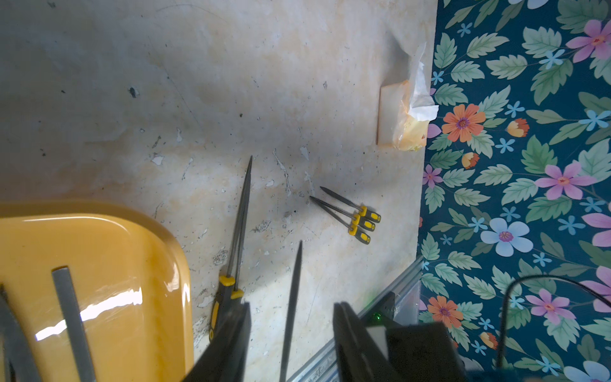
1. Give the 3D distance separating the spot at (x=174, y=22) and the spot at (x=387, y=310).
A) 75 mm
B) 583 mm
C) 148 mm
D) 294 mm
B
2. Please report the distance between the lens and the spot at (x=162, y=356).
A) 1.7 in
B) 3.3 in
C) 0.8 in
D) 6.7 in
D
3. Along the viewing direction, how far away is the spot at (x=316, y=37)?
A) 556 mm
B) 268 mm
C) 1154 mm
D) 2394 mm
B
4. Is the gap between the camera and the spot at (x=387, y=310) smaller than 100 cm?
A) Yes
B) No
A
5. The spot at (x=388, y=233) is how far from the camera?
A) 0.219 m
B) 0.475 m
B
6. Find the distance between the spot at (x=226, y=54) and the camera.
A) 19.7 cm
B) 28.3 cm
A
